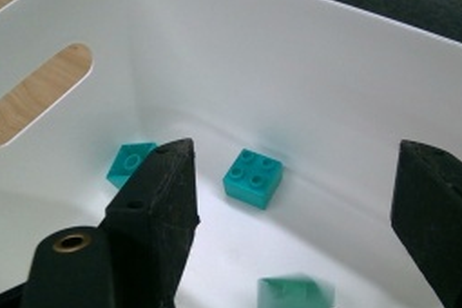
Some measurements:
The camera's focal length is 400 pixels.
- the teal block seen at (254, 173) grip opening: 0.035 m.
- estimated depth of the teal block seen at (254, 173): 0.275 m.
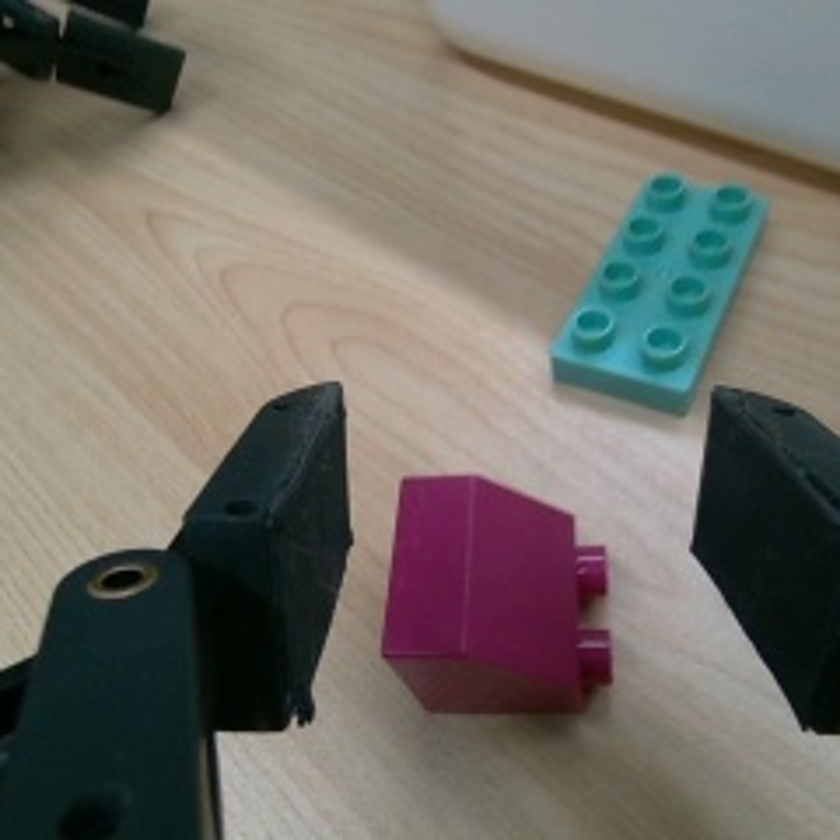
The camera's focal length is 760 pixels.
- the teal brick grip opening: 0.030 m.
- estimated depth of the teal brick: 0.167 m.
